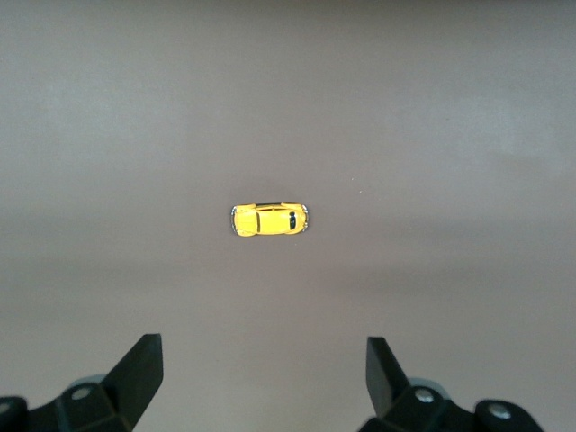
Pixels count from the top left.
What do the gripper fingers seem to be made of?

They seem to be made of black plastic or metal, with metal screws.

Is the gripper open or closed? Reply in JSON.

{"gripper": "open"}

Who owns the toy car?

Can't tell from the photo.

Which is nearer to us in this shot, the spot at pixel (281, 252) or the spot at pixel (129, 364)?

the spot at pixel (129, 364)

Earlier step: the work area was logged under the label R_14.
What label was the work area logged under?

The work area was logged under the label R_14.

